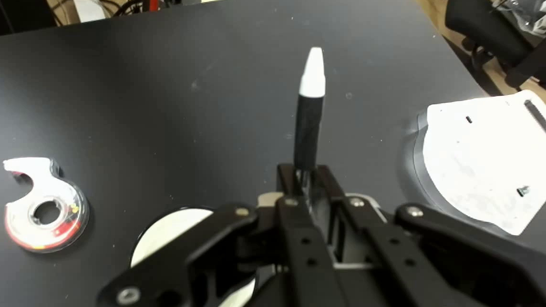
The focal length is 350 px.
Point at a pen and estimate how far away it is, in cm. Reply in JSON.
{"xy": [311, 92], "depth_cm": 14.5}
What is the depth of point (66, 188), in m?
0.319
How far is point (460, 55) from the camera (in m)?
1.487
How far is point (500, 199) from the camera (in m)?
0.441
